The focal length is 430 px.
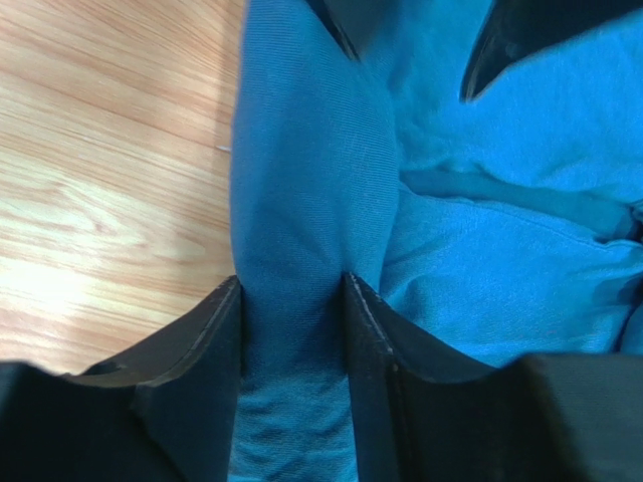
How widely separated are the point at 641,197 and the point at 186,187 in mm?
180

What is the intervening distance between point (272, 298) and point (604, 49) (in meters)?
0.165

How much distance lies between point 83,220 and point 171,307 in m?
0.041

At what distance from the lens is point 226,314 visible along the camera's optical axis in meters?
0.107

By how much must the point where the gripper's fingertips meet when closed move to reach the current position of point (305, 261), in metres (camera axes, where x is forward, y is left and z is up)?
(-0.014, -0.005, 0.010)

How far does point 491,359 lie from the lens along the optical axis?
18.4 cm

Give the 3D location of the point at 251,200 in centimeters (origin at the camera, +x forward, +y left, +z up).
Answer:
(13.1, 2.2, 1.2)

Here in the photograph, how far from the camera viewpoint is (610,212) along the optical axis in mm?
188

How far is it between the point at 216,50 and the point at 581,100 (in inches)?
5.66

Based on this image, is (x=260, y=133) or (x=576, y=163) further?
(x=576, y=163)

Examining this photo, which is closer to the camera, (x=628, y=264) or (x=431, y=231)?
(x=431, y=231)

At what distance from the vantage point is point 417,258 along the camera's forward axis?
0.167m

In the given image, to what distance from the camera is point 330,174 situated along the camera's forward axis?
13.3 centimetres

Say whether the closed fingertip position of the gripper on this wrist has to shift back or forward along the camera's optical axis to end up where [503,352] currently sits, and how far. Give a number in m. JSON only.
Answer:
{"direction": "forward", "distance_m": 0.035}

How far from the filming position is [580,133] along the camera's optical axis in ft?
0.588

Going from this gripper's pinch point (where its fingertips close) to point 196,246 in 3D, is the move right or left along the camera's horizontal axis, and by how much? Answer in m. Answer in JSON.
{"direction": "left", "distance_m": 0.033}

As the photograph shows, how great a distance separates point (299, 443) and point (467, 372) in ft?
0.289

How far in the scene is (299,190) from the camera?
0.132 m

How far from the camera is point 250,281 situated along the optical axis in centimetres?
13.3

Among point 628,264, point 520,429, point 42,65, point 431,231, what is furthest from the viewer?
point 628,264

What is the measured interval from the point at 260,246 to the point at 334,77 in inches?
2.20

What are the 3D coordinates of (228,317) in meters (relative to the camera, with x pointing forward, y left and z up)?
(0.107, 0.023, -0.019)

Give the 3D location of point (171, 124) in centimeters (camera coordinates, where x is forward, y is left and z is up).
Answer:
(13.9, 5.0, 3.9)

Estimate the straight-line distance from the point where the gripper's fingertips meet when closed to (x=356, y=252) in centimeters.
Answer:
2.6

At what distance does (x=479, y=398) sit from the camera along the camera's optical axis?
0.043m

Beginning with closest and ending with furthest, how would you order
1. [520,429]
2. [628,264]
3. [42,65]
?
[520,429], [42,65], [628,264]

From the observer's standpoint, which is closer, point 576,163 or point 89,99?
point 89,99
